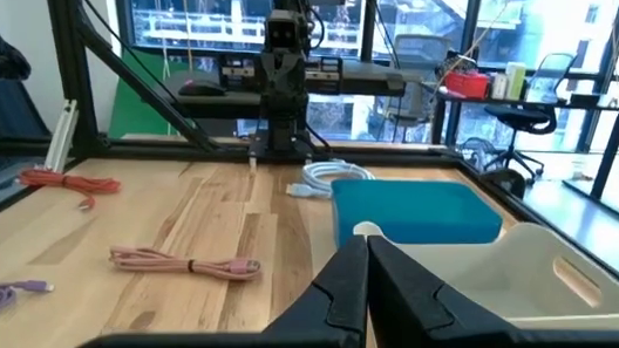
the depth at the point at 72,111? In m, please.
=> 0.688
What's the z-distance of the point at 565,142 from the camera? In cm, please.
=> 379.7
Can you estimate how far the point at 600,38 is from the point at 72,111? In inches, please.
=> 173.9
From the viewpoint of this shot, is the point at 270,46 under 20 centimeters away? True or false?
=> false
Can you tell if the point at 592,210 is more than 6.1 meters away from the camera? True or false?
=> false
